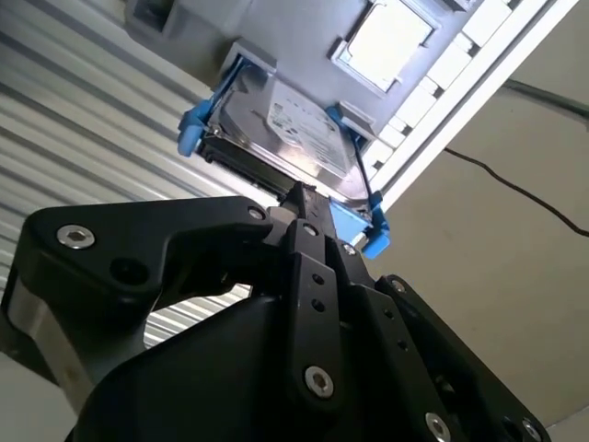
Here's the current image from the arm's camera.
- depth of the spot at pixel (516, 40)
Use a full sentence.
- The spot at pixel (516, 40) is at a depth of 29.0 centimetres.
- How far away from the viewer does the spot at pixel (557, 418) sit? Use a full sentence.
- In camera coordinates, the spot at pixel (557, 418) has a depth of 244.3 centimetres.
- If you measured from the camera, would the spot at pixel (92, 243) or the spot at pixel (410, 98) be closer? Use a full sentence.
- Looking at the spot at pixel (92, 243) and the spot at pixel (410, 98), the camera sits closer to the spot at pixel (92, 243).
